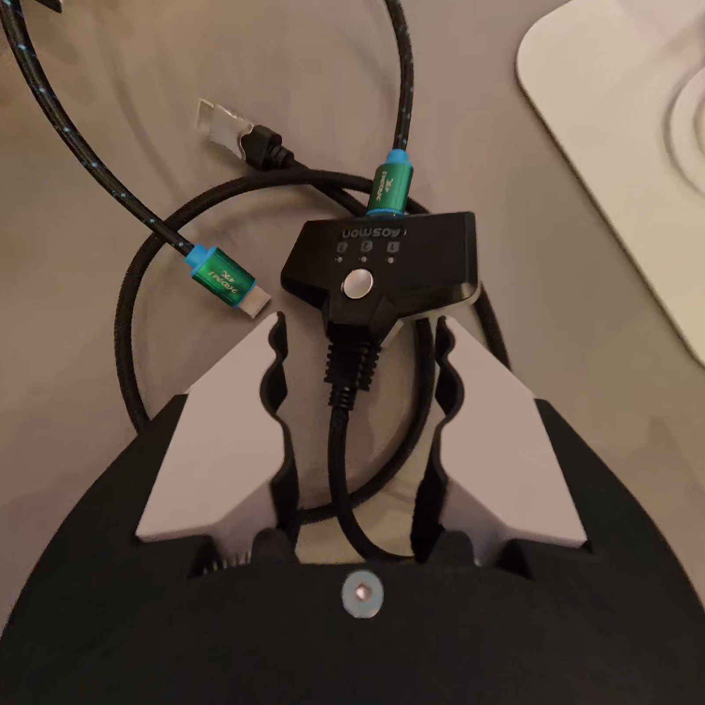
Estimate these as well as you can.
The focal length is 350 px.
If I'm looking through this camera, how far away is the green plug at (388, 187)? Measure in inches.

7 in.

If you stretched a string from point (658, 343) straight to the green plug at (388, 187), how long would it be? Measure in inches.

6 in.

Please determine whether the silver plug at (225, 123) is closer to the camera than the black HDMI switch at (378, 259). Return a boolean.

False

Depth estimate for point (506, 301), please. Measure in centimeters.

19 cm.

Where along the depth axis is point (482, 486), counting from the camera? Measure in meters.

0.07 m.

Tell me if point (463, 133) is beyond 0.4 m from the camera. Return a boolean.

False

